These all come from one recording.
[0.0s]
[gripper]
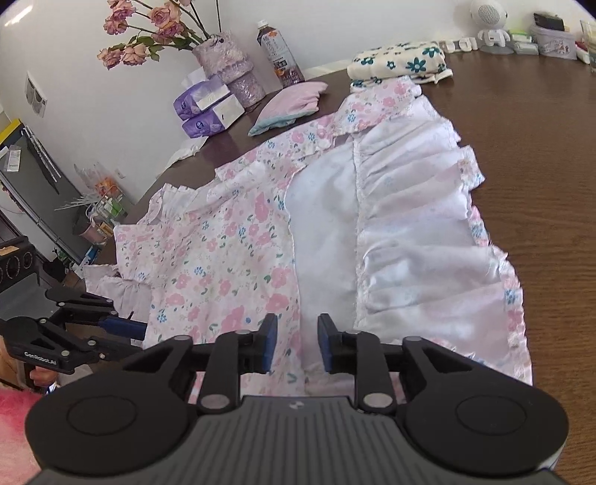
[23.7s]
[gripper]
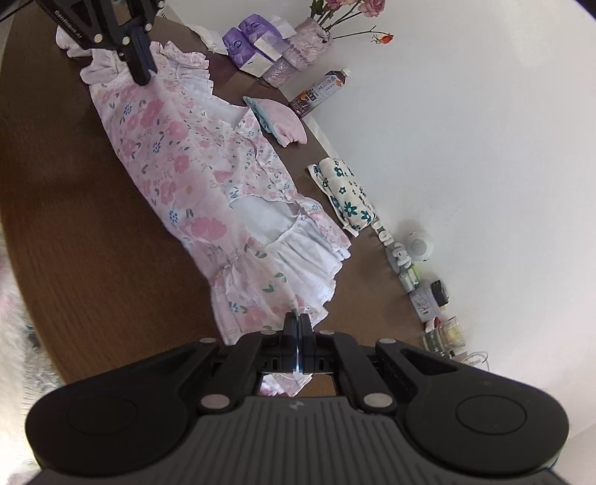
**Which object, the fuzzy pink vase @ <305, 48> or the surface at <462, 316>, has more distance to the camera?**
the surface at <462, 316>

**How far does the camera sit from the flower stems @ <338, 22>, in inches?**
22.0 inches

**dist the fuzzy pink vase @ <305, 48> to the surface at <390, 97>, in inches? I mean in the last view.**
11.2 inches

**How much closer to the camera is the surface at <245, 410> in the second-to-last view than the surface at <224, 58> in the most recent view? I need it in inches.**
20.4 inches

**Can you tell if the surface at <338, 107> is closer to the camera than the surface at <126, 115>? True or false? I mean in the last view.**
false

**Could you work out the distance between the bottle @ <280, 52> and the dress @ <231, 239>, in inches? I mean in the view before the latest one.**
22.3 inches

